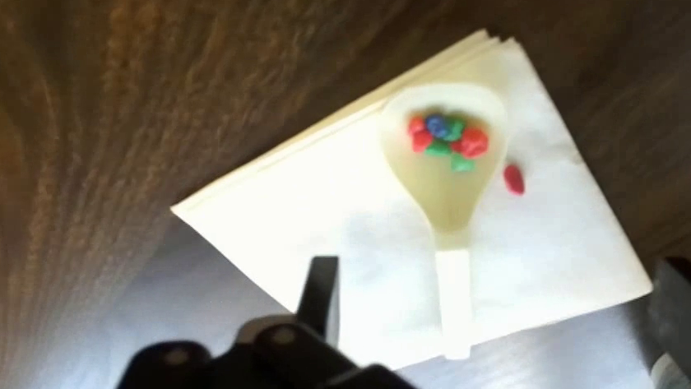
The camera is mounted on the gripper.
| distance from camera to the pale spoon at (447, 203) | 18.4 cm |
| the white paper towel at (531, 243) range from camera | 20.6 cm |
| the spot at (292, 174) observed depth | 19.2 cm |
